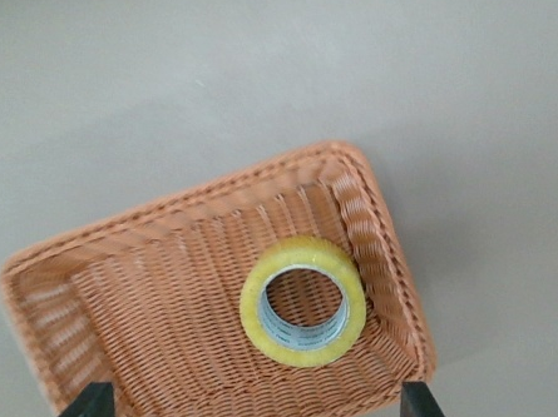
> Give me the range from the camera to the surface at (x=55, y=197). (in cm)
47.2 cm.
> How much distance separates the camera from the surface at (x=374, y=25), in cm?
Around 43.6 cm.
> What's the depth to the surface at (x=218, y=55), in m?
That's 0.445 m.
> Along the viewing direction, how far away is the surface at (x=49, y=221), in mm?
Its depth is about 476 mm.
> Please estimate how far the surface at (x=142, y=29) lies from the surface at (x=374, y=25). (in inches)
It comes to 8.3 in.
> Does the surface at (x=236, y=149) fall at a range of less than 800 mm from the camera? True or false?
true
